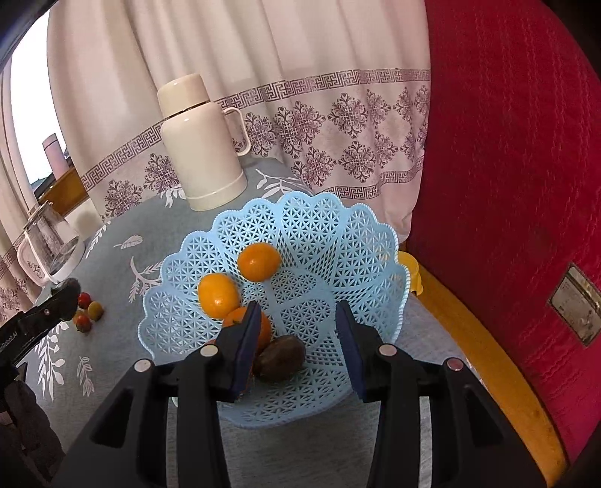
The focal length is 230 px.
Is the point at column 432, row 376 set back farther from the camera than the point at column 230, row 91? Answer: nope
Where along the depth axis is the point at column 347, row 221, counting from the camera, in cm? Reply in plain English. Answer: Looking through the camera, the point at column 347, row 221 is about 20.7 cm away.
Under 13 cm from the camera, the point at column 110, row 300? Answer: nope
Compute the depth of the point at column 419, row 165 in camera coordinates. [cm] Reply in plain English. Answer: The picture puts the point at column 419, row 165 at a depth of 84.8 cm.
